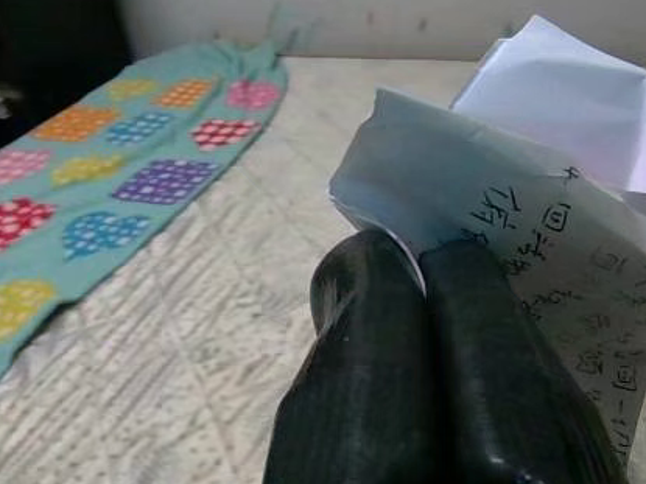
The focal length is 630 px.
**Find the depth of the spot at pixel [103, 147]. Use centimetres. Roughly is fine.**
About 109 cm.

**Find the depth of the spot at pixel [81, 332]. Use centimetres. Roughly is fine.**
About 71 cm.

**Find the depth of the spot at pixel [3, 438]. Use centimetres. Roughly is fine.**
About 60 cm.

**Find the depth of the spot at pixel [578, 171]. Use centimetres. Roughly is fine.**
About 9 cm.

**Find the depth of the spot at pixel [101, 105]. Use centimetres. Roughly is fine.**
About 125 cm.

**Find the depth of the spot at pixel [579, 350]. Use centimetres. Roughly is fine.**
About 11 cm.

